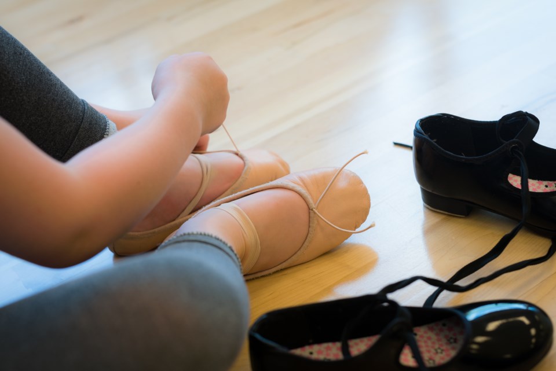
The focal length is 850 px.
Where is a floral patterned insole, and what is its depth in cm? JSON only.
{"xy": [427, 341], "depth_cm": 57.9}
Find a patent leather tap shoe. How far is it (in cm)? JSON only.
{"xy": [399, 336], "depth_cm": 54.7}
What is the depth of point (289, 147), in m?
0.85
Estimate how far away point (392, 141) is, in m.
0.82
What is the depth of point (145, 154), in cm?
55.5
